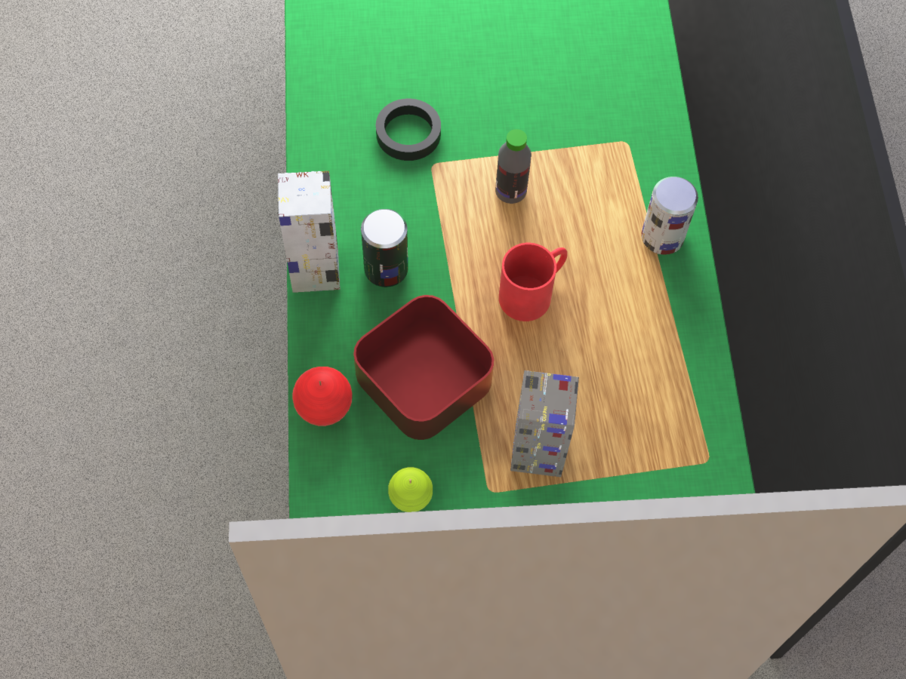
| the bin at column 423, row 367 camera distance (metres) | 1.9 |
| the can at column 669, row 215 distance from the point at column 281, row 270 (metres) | 1.3 |
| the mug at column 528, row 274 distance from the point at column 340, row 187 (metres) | 0.3 |
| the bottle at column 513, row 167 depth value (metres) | 1.9 |
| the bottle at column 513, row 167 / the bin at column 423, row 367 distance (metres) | 0.3 |
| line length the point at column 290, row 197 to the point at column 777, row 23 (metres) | 1.0 |
